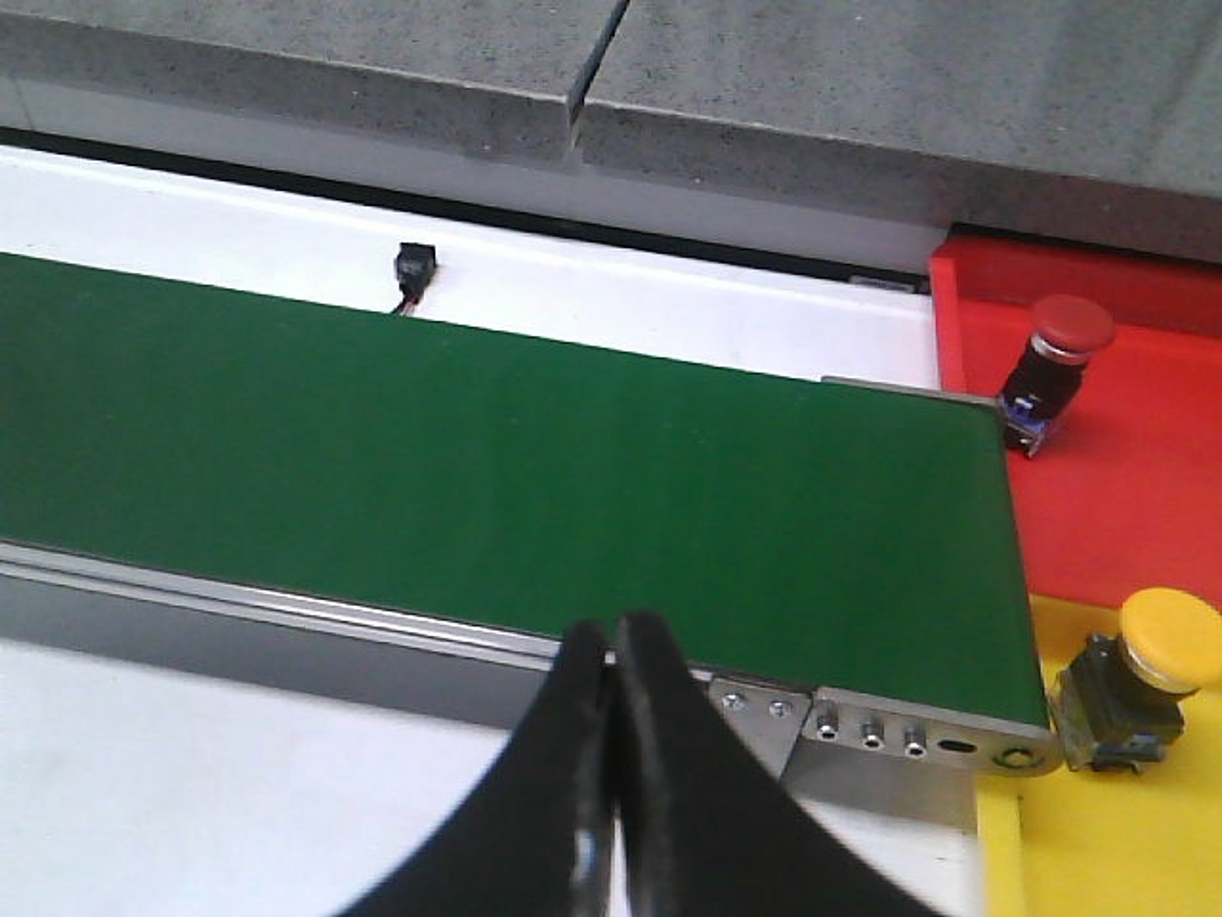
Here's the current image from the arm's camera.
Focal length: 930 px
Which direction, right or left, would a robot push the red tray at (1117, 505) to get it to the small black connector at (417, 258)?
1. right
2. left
2.
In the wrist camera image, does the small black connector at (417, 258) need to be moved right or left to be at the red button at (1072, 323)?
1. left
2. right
2.
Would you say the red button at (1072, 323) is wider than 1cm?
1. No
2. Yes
2.
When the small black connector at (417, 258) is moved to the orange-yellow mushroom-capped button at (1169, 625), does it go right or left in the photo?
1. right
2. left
1.
